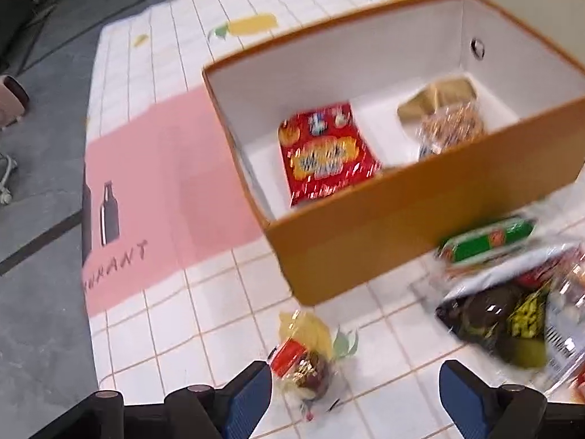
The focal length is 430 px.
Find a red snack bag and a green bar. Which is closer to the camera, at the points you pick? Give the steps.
Red snack bag: at (326, 156), depth ≈ 37.8 cm
Green bar: at (489, 242), depth ≈ 32.8 cm
Compare the depths: 32.8 < 37.8
Closer to the camera: green bar
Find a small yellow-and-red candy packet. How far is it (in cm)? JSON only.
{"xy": [303, 361], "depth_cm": 27.4}
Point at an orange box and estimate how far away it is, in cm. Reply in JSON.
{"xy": [410, 207], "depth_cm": 28.1}
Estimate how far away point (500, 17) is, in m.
0.350
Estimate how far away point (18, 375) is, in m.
0.766
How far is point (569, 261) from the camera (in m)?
0.306
